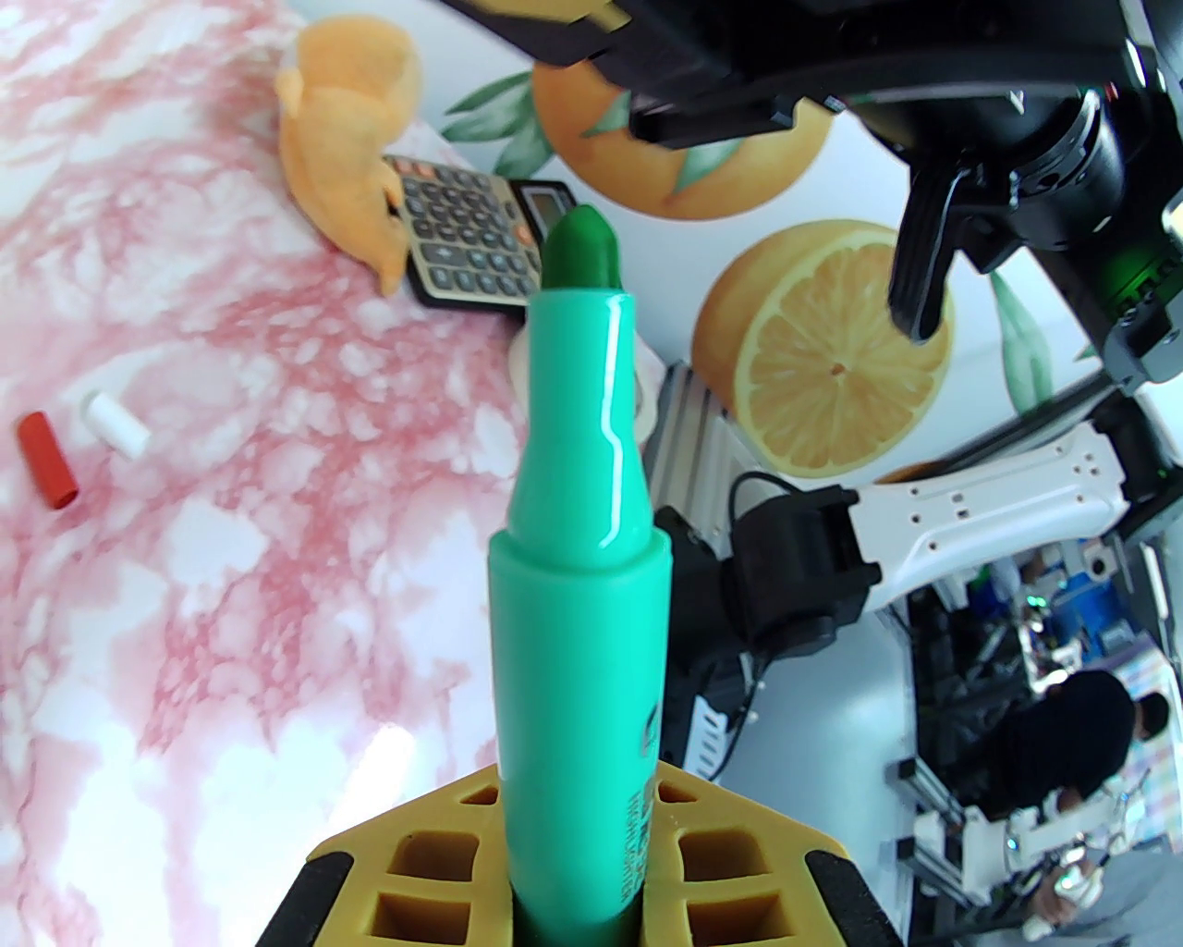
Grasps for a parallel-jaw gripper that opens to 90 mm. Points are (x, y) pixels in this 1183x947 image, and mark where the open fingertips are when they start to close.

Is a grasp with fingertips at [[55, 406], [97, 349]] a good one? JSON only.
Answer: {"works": false, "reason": "misses"}

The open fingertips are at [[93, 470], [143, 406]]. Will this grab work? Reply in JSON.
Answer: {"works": true}

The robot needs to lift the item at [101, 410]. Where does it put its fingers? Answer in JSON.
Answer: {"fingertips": [[92, 464], [138, 405]]}

